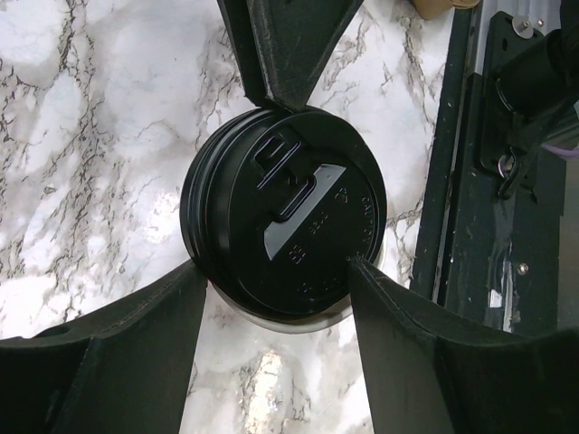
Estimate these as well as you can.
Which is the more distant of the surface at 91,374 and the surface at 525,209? surface at 525,209
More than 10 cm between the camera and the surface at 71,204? Yes.
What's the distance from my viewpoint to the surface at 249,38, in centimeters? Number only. 13.6
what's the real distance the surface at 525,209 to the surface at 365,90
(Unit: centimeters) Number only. 19.8
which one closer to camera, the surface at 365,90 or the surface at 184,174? surface at 184,174
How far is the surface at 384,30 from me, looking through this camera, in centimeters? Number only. 34.7
